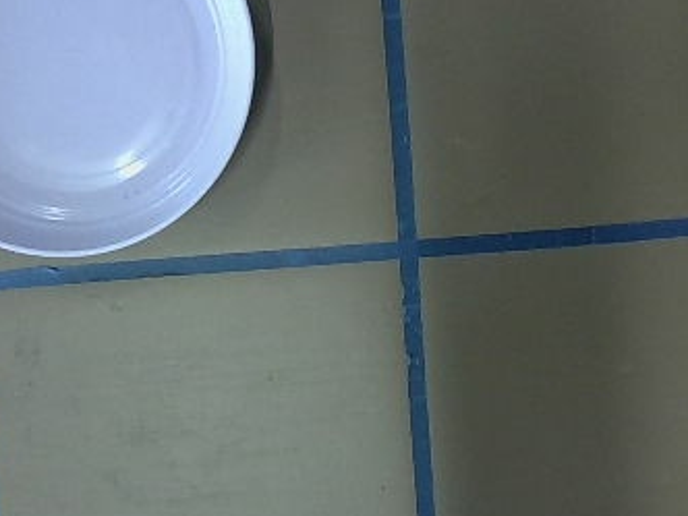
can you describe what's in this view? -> a round, pale plate or shallow dish sits in the top left corner, partly cut off by the edge of the photo. it's on a flat, greyish-tan surface marked with two strips of blue tape that cross each other. the rest of the surface is empty apart from some faint marks.
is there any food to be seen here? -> no, there's no food in view.
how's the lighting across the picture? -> it's uneven and fairly dim, with the right side looking darker than the left.
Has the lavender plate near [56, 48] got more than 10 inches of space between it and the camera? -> Yes
